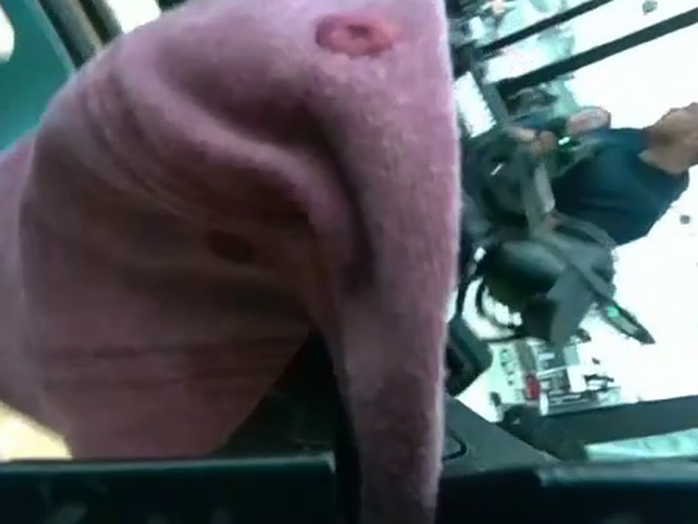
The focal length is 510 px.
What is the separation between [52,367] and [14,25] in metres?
0.253

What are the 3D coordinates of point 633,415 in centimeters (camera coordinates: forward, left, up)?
(246.3, -134.3, -72.9)

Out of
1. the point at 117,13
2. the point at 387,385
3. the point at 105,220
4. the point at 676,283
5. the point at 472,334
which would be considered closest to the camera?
the point at 387,385

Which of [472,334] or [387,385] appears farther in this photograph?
[472,334]

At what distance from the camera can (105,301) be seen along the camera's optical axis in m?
0.110

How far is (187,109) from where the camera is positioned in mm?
84

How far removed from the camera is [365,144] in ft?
0.251

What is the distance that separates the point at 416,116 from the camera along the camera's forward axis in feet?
0.252

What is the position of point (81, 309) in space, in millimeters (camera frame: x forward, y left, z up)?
(112, 62, -11)

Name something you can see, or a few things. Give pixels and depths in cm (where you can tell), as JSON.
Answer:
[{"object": "person", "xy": [652, 161]}, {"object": "lifted hat", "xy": [217, 222], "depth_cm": 9.4}]

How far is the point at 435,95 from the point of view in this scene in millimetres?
78

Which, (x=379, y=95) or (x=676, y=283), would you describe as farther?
(x=676, y=283)

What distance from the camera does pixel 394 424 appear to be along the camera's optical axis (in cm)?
6.8

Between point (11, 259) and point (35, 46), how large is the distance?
22.2 cm

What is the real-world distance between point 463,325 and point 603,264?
0.404 ft

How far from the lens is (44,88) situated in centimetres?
28.5

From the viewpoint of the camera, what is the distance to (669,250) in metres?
3.236

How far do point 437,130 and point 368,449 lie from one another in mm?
47
